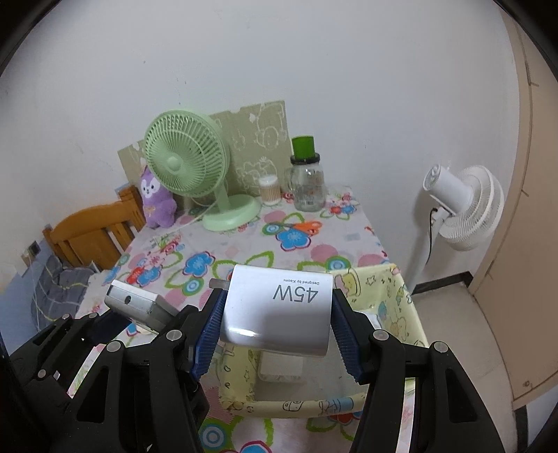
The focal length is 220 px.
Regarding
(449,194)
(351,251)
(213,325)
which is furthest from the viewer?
(449,194)

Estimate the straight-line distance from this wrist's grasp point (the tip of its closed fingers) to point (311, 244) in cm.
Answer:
31.9

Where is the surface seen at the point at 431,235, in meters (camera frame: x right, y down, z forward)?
(0.497, -0.012, 0.562)

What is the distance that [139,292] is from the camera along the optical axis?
3.94 inches

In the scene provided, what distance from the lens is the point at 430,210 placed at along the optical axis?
0.680 m

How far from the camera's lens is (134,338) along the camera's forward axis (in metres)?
0.305

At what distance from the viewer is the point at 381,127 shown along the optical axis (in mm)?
523

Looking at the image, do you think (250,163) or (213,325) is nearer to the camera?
(213,325)

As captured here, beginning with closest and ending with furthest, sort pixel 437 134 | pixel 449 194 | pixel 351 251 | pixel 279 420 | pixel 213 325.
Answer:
1. pixel 213 325
2. pixel 279 420
3. pixel 351 251
4. pixel 449 194
5. pixel 437 134

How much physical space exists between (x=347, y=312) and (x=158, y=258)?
525 millimetres

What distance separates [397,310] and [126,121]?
33.05 inches

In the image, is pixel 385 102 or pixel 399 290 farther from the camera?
pixel 385 102

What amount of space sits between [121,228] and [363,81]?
1.005 meters

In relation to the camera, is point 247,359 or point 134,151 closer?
point 247,359

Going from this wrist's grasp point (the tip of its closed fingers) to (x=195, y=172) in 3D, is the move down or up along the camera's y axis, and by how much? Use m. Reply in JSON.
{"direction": "up", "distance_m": 0.173}

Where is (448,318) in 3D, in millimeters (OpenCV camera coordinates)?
(945, 441, 844)

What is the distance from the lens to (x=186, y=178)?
1.359 ft

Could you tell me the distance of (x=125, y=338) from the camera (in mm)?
303

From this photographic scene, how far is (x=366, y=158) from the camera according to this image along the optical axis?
58.8cm

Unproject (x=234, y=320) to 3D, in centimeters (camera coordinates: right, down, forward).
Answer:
(-2.1, 4.1, 10.1)

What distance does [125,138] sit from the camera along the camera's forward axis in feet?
1.746

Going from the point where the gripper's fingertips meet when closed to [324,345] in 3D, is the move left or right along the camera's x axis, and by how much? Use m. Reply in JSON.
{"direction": "right", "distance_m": 0.021}

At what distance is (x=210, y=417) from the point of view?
196 mm

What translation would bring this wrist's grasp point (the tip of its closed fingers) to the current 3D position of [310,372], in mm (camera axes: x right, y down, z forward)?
(40, 131, 101)

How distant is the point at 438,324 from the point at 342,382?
1.048 metres

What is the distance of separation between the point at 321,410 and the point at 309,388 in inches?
3.87

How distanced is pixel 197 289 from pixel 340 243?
0.299 meters
